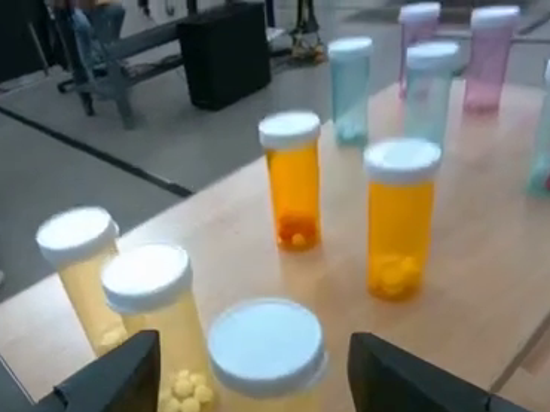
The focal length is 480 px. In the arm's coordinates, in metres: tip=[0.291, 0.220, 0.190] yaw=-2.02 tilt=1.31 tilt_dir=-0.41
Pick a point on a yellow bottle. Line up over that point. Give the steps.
Yellow bottle: at (269, 402)
Going straight down, the gripper lands at: (268, 381)
Offset right in the image ≈ 0.000 m
Offset up in the image ≈ -0.002 m
Image right, in the arm's axes = (cos(yaw), sin(yaw)) = (cos(-2.02), sin(-2.02)) = (-0.434, -0.901)
Image up, in the arm's axes = (-sin(yaw), cos(yaw)) = (0.901, -0.434)
Move = offset right * image right + offset up * image up = 0.000 * (-0.434, -0.901) + (-0.002) * (0.901, -0.434) = (-0.002, 0.001) m
New position = tip + move = (0.291, 0.220) + (-0.002, 0.001) = (0.289, 0.221) m
Length of the move = sqrt((-0.002)^2 + 0.001^2) = 0.002 m
Lined up before the move (within 0.02 m)? 0.002 < 0.02, so yes
